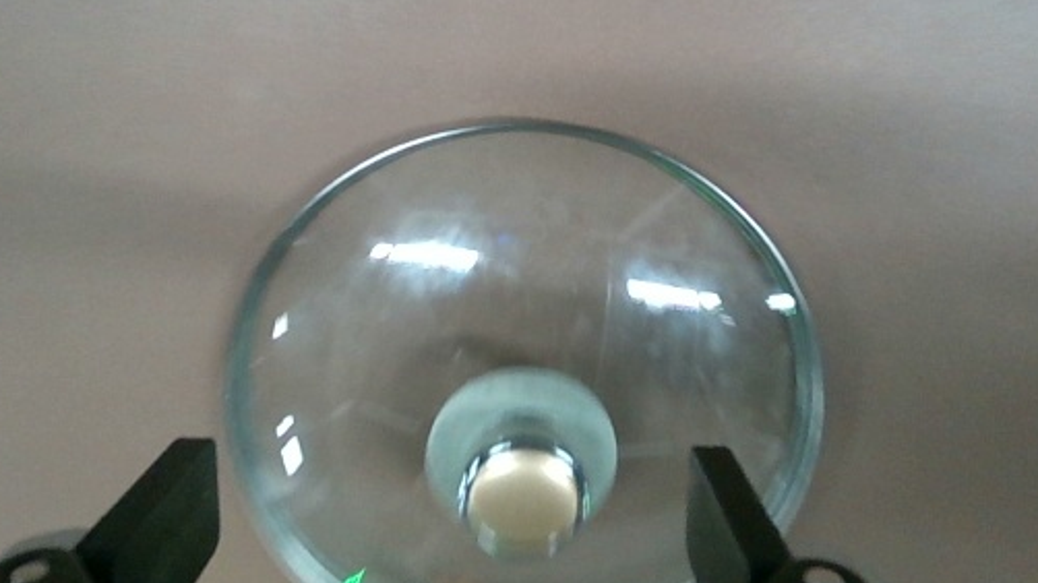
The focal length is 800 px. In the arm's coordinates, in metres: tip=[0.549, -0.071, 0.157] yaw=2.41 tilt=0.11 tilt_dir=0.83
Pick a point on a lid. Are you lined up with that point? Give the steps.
Lid: pixel (517, 280)
Spot straight below the gripper: (478, 270)
Error right in the picture ≈ 0.015 m
Error up in the picture ≈ -0.004 m
Picture right, in the arm's axes = (cos(yaw), sin(yaw)) = (cos(2.41), sin(2.41)) = (-0.744, 0.668)
Picture up, in the arm's axes = (-sin(yaw), cos(yaw)) = (-0.668, -0.744)
Move = error right × picture right + error up × picture up = 0.015 × (-0.744, 0.668) + (-0.004) × (-0.668, -0.744) = (-0.008, 0.013) m
Goal = tip + move = (0.549, -0.071) + (-0.008, 0.013) = (0.541, -0.058) m
Distance to move = √((-0.008)² + 0.013²) = 0.015 m
Lined up (within 0.02 m)? 0.015 < 0.02, so yes
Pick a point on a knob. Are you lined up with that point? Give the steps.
Knob: pixel (522, 493)
Spot straight below the gripper: (478, 270)
Error right in the picture ≈ 0.015 m
Error up in the picture ≈ -0.063 m
Picture right, in the arm's axes = (cos(yaw), sin(yaw)) = (cos(2.41), sin(2.41)) = (-0.744, 0.668)
Picture up, in the arm's axes = (-sin(yaw), cos(yaw)) = (-0.668, -0.744)
Move = error right × picture right + error up × picture up = 0.015 × (-0.744, 0.668) + (-0.063) × (-0.668, -0.744) = (0.031, 0.057) m
Goal = tip + move = (0.549, -0.071) + (0.031, 0.057) = (0.580, -0.014) m
Distance to move = √(0.031² + 0.057²) = 0.065 m
Lined up (within 0.02 m)? 0.065 ≥ 0.02, so no
